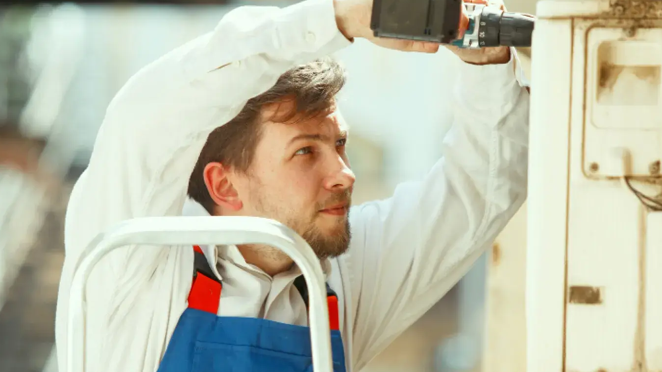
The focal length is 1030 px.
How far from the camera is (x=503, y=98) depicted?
1.88 m

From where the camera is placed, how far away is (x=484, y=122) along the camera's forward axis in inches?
75.6

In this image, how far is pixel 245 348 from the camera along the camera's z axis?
1.81m

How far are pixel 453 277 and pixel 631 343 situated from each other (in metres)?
0.83

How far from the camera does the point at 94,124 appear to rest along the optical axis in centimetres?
877

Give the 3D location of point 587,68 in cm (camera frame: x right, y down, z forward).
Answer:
(33, -15, 135)

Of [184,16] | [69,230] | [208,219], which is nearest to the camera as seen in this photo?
[208,219]

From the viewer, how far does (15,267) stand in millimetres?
7678

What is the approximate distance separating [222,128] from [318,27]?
0.58 metres

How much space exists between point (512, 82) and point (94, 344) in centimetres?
88

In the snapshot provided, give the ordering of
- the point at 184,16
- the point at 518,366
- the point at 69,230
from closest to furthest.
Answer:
the point at 69,230, the point at 518,366, the point at 184,16

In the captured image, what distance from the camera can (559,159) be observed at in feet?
4.44

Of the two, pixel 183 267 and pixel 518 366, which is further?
pixel 518 366

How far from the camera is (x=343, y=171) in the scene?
1985mm

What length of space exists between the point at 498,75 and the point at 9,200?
20.3ft

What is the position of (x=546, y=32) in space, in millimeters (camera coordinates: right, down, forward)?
(281, -200, 1354)

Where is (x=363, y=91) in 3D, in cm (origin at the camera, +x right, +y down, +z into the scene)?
(41, -120, 1318)

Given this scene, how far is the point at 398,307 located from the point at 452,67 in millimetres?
539

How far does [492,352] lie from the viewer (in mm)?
2520

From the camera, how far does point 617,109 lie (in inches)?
52.8

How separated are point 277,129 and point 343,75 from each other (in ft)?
0.63

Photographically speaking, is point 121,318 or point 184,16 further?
point 184,16

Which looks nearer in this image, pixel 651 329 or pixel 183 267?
pixel 651 329
